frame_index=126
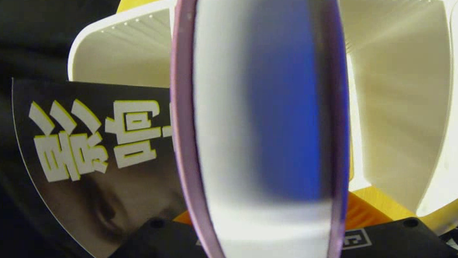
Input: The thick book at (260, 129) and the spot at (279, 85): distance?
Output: 0.7 inches
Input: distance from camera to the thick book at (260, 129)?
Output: 2.6 inches
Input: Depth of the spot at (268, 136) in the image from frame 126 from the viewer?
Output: 2.6 inches
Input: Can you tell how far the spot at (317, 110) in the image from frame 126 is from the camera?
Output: 2.4 inches
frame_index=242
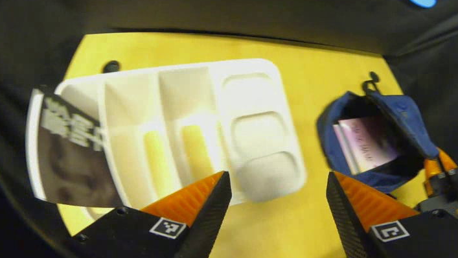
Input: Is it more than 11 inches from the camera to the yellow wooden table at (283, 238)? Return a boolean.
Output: True
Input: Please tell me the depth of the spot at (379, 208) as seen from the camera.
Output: 3.4 inches
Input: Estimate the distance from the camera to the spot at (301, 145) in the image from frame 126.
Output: 2.5 inches
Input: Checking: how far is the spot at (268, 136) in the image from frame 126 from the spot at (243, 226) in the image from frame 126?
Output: 1.8 inches
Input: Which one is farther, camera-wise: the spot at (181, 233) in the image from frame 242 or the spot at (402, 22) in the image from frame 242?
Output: The spot at (402, 22) in the image from frame 242
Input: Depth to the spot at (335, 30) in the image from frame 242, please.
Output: 17.7 inches
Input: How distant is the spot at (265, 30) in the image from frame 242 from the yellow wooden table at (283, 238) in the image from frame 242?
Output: 23.0 inches
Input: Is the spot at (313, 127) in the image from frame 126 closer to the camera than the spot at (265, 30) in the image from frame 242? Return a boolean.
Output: True
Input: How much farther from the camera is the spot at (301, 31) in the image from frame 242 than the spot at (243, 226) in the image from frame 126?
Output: 15.1 inches
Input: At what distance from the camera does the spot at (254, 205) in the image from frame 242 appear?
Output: 17.1 inches
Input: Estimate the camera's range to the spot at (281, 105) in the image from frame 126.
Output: 2.5 inches
